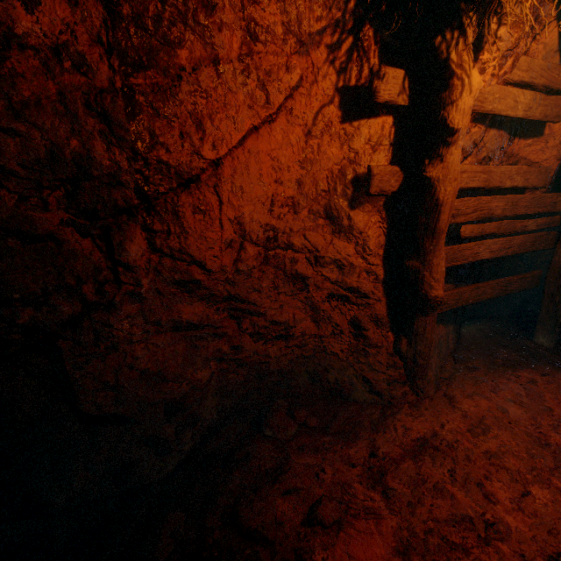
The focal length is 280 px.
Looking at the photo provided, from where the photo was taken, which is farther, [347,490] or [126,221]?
[347,490]

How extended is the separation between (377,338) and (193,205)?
216cm

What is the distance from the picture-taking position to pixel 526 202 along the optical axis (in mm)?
3324

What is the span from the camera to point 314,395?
10.3 ft

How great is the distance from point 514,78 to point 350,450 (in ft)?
12.5

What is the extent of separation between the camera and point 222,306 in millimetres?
2586

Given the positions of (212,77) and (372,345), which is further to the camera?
(372,345)

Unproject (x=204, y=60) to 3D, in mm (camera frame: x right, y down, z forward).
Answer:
(-513, -1486, 1898)

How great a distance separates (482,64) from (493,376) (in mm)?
3252

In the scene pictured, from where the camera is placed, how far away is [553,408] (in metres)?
2.88

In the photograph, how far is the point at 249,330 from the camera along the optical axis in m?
2.82

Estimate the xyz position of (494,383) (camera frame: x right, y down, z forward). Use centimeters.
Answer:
(244, 117, 320)

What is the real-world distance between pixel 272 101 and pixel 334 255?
1414 millimetres

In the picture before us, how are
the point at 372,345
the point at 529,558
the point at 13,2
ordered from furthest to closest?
the point at 372,345, the point at 529,558, the point at 13,2

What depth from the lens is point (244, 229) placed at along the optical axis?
230cm

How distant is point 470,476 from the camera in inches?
85.7

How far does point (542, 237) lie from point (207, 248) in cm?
426

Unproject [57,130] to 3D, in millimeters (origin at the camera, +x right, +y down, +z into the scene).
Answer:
(-1379, -929, 1733)

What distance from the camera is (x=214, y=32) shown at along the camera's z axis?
1.90 m

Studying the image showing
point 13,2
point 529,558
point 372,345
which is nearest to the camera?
point 13,2

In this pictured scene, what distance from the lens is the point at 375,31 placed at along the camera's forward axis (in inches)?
90.7

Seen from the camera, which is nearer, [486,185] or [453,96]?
[453,96]

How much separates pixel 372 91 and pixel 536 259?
16.1ft
